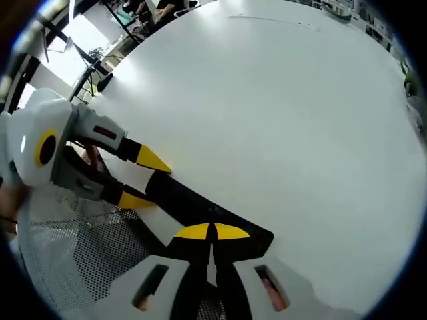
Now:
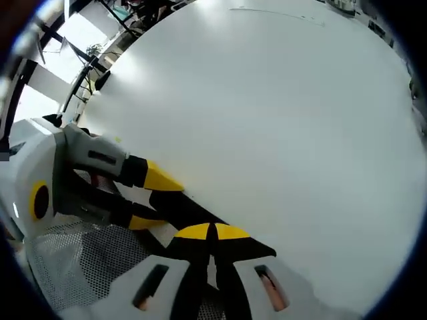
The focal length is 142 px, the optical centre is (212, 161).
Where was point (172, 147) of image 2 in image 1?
[169, 141]
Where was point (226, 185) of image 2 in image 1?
[219, 176]
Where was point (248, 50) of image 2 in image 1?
[243, 54]
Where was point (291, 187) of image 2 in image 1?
[283, 177]
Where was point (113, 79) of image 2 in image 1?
[115, 80]
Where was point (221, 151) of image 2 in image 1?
[215, 144]
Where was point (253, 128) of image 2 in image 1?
[245, 123]
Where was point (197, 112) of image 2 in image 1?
[194, 110]
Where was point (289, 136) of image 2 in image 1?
[279, 130]
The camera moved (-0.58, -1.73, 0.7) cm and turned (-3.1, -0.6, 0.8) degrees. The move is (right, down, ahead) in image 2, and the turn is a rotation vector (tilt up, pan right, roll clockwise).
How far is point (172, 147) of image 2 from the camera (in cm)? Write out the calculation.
Match in image 1: (169, 141)
Lens distortion: small
With the camera's turn undone = (169, 141) rotated by (3.1, 0.6, -0.8) degrees = (170, 134)
Shift in y = 134 − 147 = -13 px
Pixels from centre = 134 − 161 = -27 px
Depth = (focal length × move down − pixels from centre × move ahead) ÷ shift = (142 × (-1.73) − (-27) × 0.7) ÷ (-13) = (-245.66 − (-18.9)) ÷ (-13) = -226.76 ÷ (-13) = 17.4 cm
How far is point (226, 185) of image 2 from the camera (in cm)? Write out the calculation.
Match in image 1: (219, 176)
Lens distortion: small
With the camera's turn undone = (219, 176) rotated by (3.1, 0.6, -0.8) degrees = (221, 168)
Shift in y = 168 − 185 = -17 px
Pixels from centre = 168 − 161 = 7 px
Depth = (focal length × move down − pixels from centre × move ahead) ÷ shift = (142 × (-1.73) − 7 × 0.7) ÷ (-17) = (-245.66 − 4.9) ÷ (-17) = -250.56 ÷ (-17) = 14.7 cm
